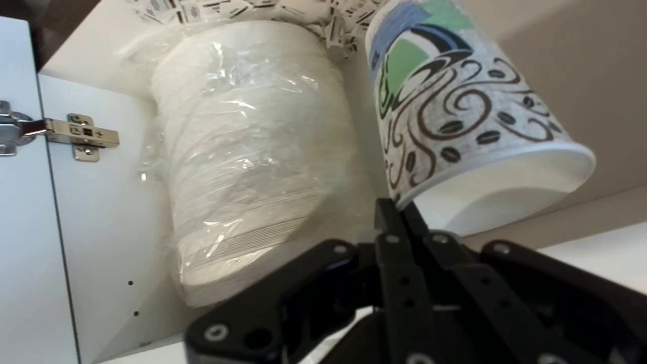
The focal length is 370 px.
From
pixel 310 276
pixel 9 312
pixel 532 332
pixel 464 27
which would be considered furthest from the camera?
pixel 9 312

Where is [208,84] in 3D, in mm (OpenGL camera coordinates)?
(-118, 99, -370)

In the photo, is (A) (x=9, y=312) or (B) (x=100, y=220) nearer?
(A) (x=9, y=312)

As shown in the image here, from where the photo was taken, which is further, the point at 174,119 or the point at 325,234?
the point at 174,119

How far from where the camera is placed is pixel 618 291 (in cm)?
9.9

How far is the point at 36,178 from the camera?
13.69 inches

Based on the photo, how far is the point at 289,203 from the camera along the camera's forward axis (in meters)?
0.329

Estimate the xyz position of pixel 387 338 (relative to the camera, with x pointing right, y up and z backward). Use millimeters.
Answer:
(13, -32, -77)

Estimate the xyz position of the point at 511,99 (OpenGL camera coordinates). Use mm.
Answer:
(72, 33, -143)

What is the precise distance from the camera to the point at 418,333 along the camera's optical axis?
2.98 inches

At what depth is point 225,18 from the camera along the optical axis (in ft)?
1.279

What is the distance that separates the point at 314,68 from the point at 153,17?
0.537ft

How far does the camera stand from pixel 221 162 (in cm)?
34.8

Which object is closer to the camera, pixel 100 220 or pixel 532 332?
pixel 532 332

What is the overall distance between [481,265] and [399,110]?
0.084 meters

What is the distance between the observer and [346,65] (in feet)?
1.805

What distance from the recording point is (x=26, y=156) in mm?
348

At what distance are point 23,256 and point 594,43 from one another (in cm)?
60.4

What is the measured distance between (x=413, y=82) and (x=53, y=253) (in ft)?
1.149

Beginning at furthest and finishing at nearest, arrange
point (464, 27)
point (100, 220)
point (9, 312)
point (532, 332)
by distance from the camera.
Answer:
point (100, 220)
point (9, 312)
point (464, 27)
point (532, 332)

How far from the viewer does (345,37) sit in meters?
0.492

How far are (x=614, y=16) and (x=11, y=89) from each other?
62.4 cm

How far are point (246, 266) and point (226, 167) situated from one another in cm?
9.4
